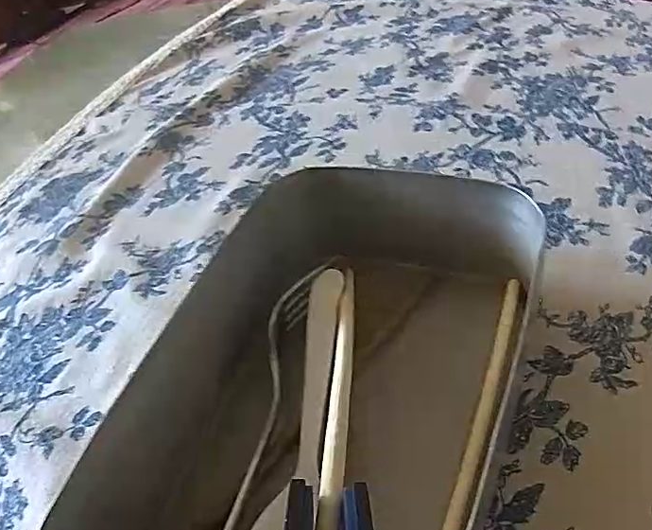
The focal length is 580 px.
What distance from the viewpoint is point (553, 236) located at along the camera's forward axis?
282 millimetres

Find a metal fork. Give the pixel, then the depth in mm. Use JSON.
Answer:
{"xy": [286, 311], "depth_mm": 263}

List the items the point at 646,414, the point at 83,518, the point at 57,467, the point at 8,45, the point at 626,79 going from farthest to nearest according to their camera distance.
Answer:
1. the point at 8,45
2. the point at 626,79
3. the point at 57,467
4. the point at 646,414
5. the point at 83,518

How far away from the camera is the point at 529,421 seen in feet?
0.684

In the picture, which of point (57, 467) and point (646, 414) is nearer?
point (646, 414)

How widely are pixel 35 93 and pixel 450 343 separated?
654 mm

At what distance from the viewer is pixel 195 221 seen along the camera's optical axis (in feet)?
1.140

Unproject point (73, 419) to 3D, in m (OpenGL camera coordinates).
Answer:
(-0.120, -0.070, -0.250)

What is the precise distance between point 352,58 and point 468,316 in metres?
0.323

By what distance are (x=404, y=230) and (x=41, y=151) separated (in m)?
0.395

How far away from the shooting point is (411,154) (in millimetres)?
360

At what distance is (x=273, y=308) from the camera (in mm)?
268

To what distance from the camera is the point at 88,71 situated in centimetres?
65.8

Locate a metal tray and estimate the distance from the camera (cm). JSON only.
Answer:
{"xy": [404, 179], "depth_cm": 25.1}

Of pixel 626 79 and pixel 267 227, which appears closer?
pixel 267 227

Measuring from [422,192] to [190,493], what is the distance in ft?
0.519

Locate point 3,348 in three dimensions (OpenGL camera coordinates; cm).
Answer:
(-18.9, -4.3, -30.2)

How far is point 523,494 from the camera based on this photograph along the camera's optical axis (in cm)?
18.7

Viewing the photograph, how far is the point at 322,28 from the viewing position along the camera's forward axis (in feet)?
1.883
